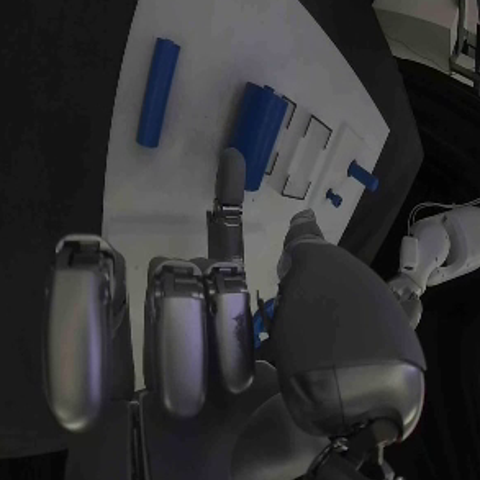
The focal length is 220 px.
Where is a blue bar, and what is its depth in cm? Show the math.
Position in the image: (166, 53)
Opposite edges: (145, 146), (169, 39)
Size in pixels = √((169 - 145)² + (146 - 39)²) = 110 px
Real size ≈ 5.2 cm
Depth = focal length · real size / size in pixels = 220 · 5.2 / 110 = 10.4 cm
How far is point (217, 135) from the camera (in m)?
0.165
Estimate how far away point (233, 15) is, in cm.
12.5
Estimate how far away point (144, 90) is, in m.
0.121
